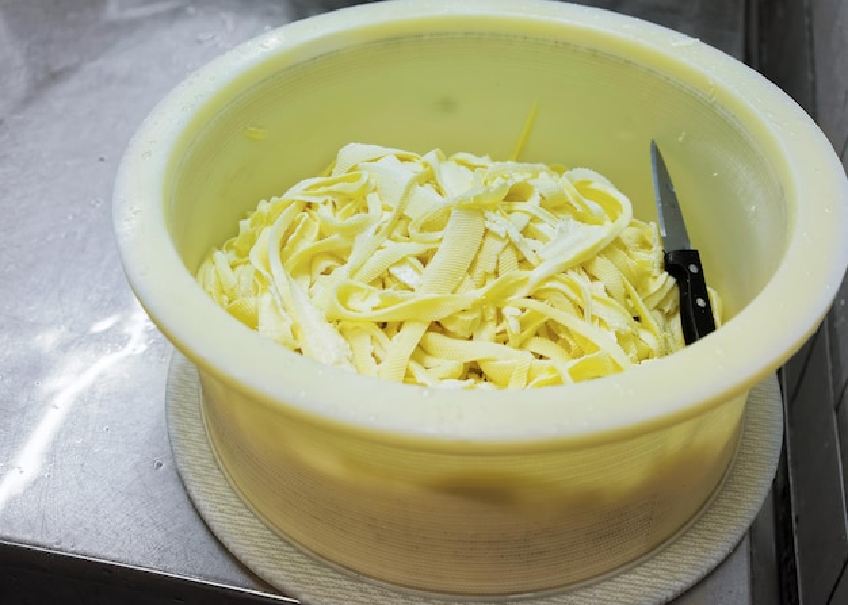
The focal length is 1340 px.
**I'd like the distance from the camera to the point at (69, 370). Answer in a sentence.**
From where the picture was taken, the point at (69, 370) is about 1250 mm away.

**Guess how far the pile of cheese is from the lens. Answer in a sentence.**
The pile of cheese lies at roughly 1135 mm from the camera.

**Estimate depth: the black knife handle. Answer in a sentence.**
The distance between the lens and the black knife handle is 1169 mm.

**Has the point at (719, 275) got more than 3000 mm of space between it and the camera?**
no

